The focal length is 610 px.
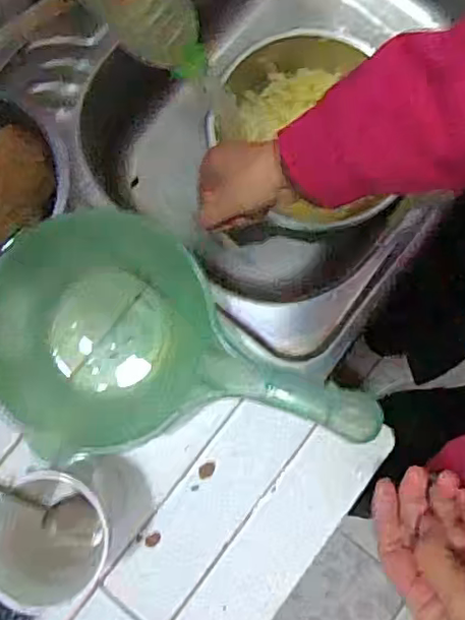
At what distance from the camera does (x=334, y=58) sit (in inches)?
25.10

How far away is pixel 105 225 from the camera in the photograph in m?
0.52

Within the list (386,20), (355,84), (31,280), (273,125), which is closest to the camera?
(355,84)

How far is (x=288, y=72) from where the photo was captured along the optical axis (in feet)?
2.11

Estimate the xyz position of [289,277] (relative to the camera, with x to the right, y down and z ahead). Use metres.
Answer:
(0.061, -0.036, 0.663)

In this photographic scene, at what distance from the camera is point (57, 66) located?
1.744 ft

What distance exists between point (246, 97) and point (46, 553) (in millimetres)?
470

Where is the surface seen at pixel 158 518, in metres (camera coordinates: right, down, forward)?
(-0.060, 0.165, 0.512)

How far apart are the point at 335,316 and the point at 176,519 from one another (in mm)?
208

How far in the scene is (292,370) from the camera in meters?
0.51

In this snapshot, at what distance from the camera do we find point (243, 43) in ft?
2.45

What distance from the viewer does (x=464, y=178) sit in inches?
16.45

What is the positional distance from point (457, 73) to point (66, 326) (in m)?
0.35

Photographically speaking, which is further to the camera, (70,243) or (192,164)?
(192,164)

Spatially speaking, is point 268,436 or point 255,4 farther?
point 255,4

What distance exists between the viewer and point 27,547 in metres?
0.47

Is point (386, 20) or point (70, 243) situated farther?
point (386, 20)

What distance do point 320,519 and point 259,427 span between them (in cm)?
8.5

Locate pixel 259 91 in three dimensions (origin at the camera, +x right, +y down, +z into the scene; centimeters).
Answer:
(3.0, -23.8, 64.3)

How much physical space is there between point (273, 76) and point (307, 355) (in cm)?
31.3

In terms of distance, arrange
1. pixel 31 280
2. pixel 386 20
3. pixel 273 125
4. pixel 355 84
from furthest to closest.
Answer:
1. pixel 386 20
2. pixel 273 125
3. pixel 31 280
4. pixel 355 84

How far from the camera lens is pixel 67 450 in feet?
1.47

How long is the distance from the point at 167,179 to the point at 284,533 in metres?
0.38
